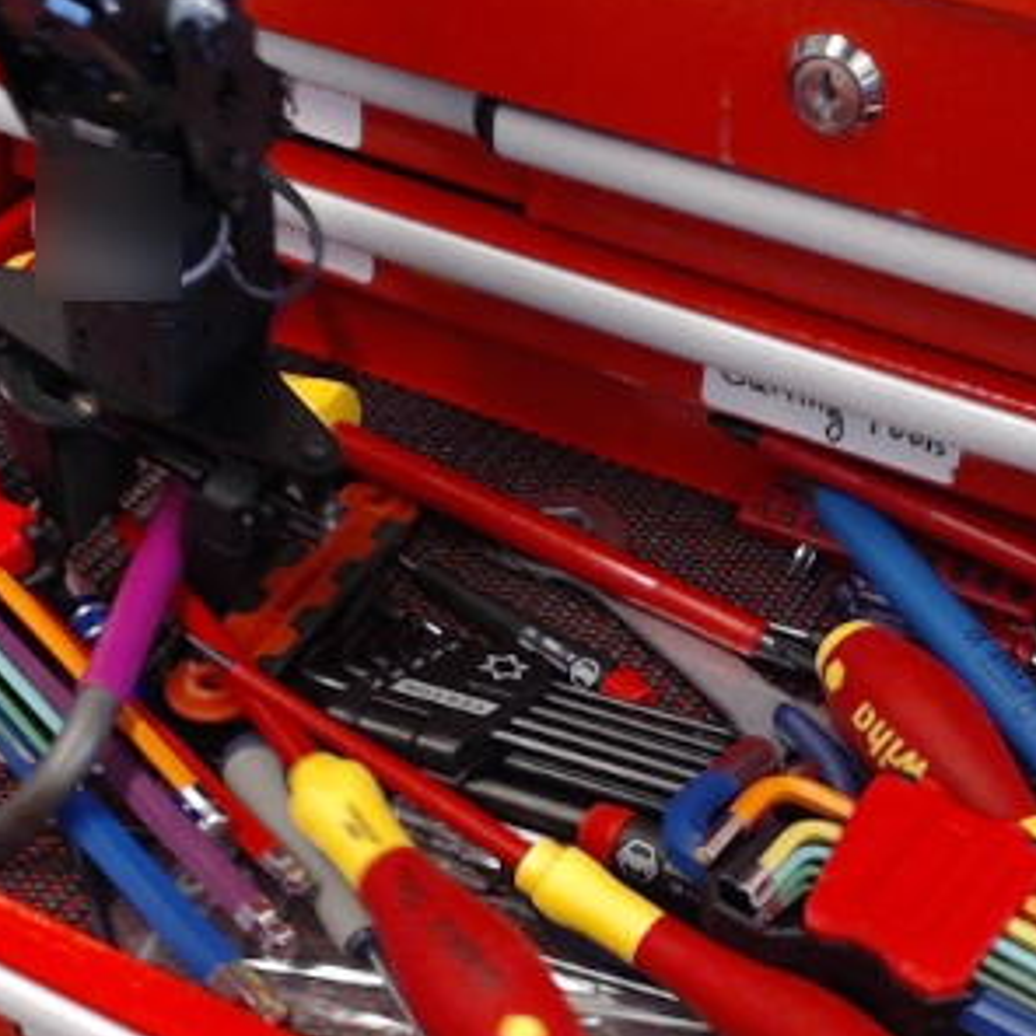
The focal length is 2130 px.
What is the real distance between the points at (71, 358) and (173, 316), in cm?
4.6
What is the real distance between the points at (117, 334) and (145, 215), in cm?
4.1
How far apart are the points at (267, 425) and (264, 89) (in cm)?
8.0
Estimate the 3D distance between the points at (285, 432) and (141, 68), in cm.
11.4
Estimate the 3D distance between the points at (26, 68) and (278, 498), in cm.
11.3
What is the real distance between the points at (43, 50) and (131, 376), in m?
0.090
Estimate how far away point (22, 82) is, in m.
0.420
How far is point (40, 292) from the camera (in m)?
0.496
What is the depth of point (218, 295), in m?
0.467
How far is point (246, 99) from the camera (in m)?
0.424
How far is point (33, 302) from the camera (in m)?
0.494
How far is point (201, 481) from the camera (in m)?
0.503
